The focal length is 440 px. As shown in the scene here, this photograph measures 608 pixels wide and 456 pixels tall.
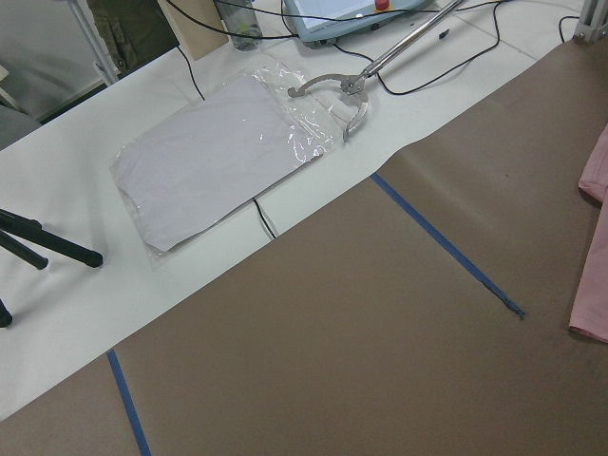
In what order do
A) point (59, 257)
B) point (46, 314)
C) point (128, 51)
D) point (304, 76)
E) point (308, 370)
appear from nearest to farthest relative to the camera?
point (308, 370) → point (46, 314) → point (59, 257) → point (304, 76) → point (128, 51)

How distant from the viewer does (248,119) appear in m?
0.849

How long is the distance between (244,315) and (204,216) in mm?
273

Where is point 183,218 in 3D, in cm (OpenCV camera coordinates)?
(-20.6, -2.0, 75.5)

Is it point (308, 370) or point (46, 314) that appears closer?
point (308, 370)

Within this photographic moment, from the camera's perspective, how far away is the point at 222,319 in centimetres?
53.2

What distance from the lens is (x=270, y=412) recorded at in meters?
0.463

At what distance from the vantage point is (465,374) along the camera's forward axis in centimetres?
43.9

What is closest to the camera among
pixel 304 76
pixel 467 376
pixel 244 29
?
pixel 467 376

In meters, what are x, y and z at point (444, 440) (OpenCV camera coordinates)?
(0.131, 0.197, 0.414)

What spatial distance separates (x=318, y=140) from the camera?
0.787 m

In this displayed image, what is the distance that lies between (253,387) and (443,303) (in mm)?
226

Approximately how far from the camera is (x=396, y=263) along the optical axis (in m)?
0.517

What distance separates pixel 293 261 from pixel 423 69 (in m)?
0.497

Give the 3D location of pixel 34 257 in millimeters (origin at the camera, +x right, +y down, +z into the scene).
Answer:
(-447, 45, 731)

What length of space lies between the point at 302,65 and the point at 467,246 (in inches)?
22.54

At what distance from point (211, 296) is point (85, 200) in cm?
43.6

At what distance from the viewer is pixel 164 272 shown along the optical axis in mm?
710

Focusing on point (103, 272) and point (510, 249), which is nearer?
point (510, 249)

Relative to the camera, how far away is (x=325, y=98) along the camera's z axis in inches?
33.00

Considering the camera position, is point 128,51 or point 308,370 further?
point 128,51

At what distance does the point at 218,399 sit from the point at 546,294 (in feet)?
1.200

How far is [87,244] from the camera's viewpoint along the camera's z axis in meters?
0.777
